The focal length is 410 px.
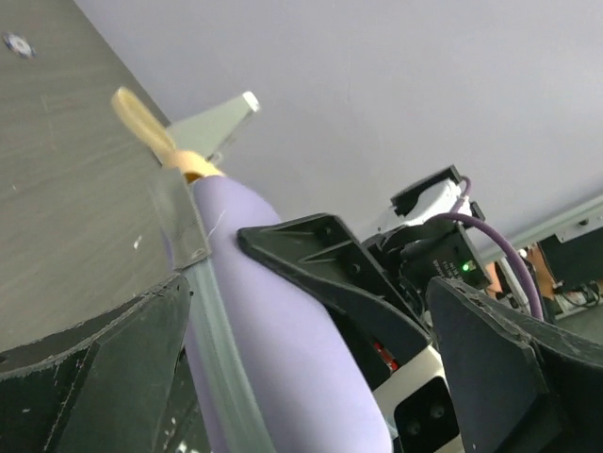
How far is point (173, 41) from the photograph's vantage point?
2.632 feet

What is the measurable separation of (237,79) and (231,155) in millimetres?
154

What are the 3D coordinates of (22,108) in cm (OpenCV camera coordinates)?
(-37.8, -16.0, 56.9)

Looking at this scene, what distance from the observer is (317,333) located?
0.615 ft

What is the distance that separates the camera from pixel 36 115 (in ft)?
1.91

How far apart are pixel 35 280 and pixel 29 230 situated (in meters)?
0.06

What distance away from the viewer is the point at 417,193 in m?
0.59

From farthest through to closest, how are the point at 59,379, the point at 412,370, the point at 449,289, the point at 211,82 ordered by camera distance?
the point at 211,82 > the point at 412,370 > the point at 449,289 > the point at 59,379

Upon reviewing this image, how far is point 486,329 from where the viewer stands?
0.10 metres

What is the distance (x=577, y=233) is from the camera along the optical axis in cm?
89.3

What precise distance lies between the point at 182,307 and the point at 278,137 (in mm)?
727

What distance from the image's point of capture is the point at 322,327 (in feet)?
0.64

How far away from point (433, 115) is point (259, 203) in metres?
0.61

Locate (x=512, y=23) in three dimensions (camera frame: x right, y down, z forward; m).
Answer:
(0.357, -0.344, 0.666)

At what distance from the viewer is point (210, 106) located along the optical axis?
83.9 cm

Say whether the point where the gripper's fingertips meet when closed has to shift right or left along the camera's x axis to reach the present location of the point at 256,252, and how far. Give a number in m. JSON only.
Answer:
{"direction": "left", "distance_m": 0.027}

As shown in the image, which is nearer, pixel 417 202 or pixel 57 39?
pixel 417 202

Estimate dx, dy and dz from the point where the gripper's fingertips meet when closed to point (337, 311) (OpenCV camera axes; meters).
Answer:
(0.015, 0.028, 0.075)

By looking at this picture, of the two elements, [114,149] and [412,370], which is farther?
[114,149]

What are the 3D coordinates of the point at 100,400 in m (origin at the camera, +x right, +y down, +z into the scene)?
(-0.041, 0.036, 0.086)

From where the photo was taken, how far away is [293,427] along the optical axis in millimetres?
152

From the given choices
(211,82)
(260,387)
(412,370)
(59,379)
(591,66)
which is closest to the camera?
(59,379)

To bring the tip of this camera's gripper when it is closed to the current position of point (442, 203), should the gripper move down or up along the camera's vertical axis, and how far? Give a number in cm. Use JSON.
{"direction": "up", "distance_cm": 4.8}

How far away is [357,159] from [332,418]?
2.305 feet

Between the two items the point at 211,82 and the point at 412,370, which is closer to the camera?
the point at 412,370

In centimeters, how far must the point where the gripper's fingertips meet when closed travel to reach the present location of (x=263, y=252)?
5.6

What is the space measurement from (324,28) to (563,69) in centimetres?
42.5
